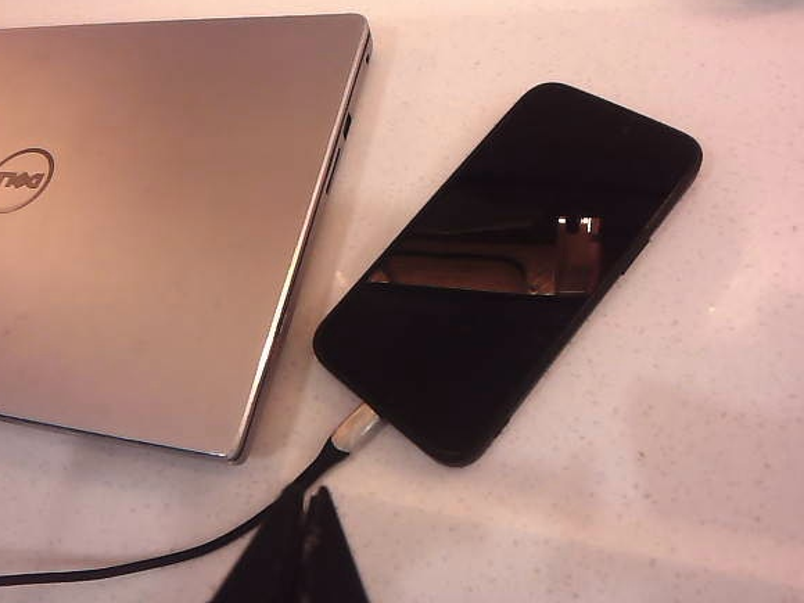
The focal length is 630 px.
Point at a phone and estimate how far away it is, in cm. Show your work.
Position in the image: (514, 271)
Edge pixels: (380, 415), (624, 110)
Apparent size = sqrt((624 - 380)**2 + (415 - 110)**2) = 391 px
True size ~ 16.3 cm
Depth = focal length * true size / apparent size = 630 * 16.3 / 391 = 26.3 cm
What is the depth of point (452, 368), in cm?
23.1
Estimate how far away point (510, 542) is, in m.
0.207
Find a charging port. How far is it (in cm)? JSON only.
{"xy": [374, 413], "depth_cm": 23.2}
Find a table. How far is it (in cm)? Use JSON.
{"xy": [693, 463], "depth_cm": 20.6}
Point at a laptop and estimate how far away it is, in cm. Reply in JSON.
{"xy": [126, 215], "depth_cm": 29.0}
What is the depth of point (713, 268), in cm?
23.7
